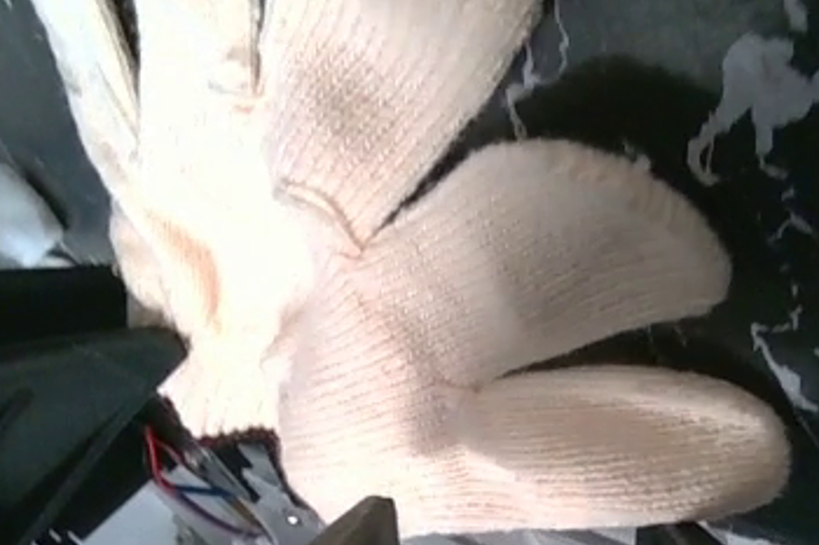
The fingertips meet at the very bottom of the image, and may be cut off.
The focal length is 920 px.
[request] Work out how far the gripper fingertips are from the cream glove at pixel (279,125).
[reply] Approximately 2.8 inches.
